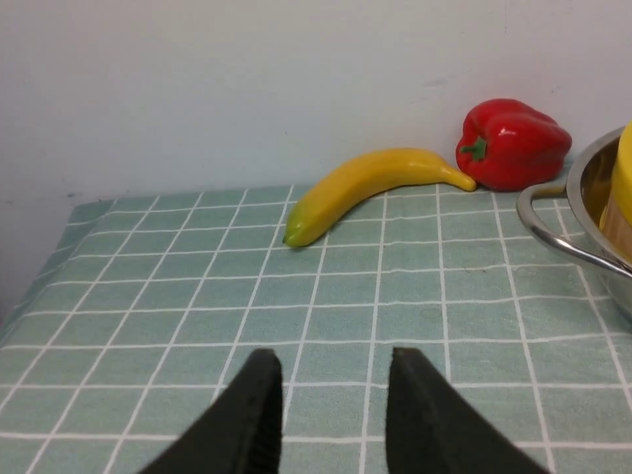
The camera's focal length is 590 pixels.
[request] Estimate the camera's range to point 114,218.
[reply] It's roughly 58 cm from the lens.
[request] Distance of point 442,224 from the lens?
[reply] I'd estimate 49 cm.
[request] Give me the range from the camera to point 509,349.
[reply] I'd say 36 cm.
